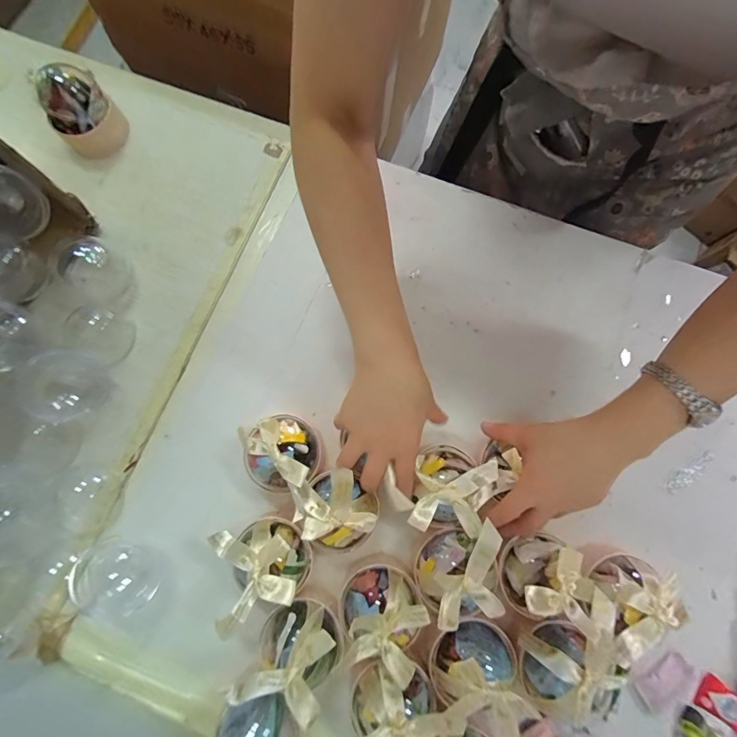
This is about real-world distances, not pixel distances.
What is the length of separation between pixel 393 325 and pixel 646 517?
1.221 feet

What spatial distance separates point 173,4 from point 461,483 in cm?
76.5

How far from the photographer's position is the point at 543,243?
51.5cm

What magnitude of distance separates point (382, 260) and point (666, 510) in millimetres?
428

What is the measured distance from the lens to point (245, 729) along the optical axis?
1.173 ft

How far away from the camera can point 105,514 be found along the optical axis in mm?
446

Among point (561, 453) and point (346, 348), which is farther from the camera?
point (346, 348)

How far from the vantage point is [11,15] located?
1.519 meters

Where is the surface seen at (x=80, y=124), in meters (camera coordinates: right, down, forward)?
(-0.366, -0.309, 0.491)

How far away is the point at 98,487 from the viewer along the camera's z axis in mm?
448

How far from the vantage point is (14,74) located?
1.958 feet

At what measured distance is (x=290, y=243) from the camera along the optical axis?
0.506 meters

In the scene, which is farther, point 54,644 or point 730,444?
point 730,444

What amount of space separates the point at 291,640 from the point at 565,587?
25.7 centimetres

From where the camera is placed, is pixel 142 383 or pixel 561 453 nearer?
pixel 561 453

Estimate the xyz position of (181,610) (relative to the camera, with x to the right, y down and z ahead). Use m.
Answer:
(-0.207, 0.268, 0.432)

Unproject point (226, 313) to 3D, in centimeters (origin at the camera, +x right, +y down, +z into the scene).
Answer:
(-18.1, -7.0, 49.4)

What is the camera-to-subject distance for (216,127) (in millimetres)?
553

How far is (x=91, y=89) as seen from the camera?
1.595 feet

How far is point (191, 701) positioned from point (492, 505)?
38.1 centimetres

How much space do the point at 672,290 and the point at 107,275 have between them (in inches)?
28.13
